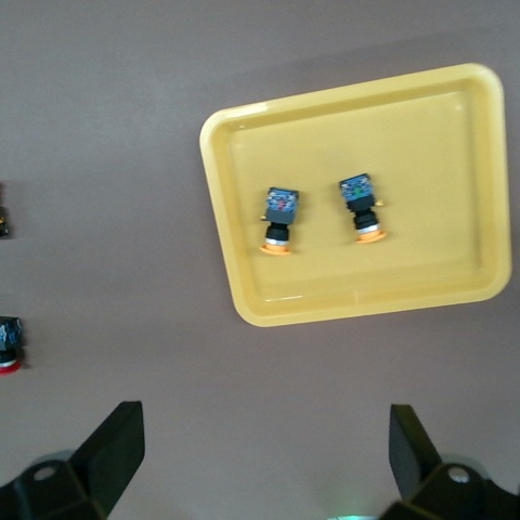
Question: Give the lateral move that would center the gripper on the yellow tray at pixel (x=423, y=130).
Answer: Roughly 6.1 inches to the right.

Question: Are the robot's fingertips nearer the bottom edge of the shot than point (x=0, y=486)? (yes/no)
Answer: No.

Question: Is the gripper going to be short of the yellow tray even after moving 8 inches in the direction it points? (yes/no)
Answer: Yes

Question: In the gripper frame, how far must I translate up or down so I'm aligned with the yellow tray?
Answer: Jog 6.8 inches up.

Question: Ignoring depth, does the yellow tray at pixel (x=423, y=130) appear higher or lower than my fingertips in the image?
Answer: The yellow tray at pixel (x=423, y=130) is higher in the image.

